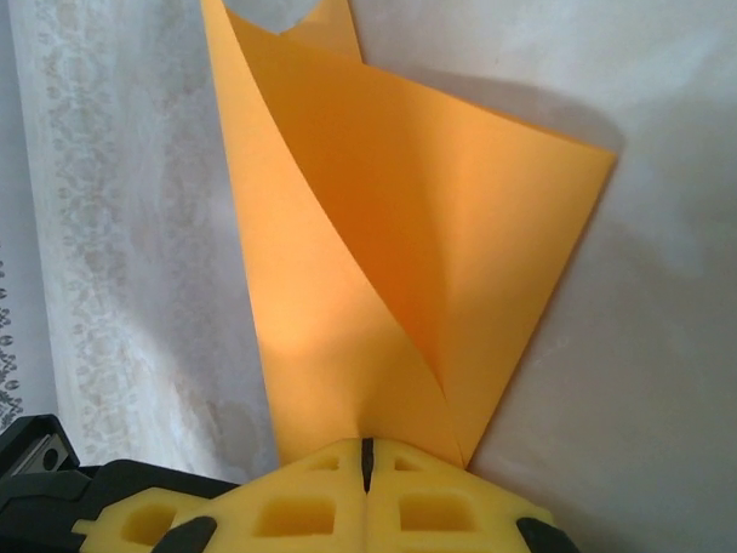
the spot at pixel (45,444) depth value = 0.136 metres.
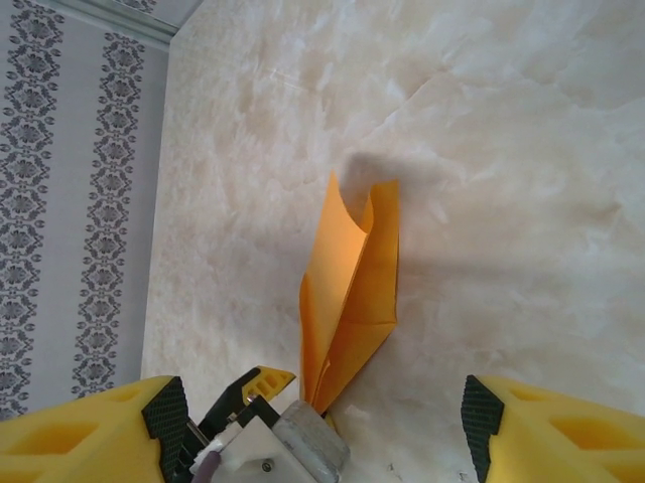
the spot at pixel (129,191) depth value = 0.759 metres.
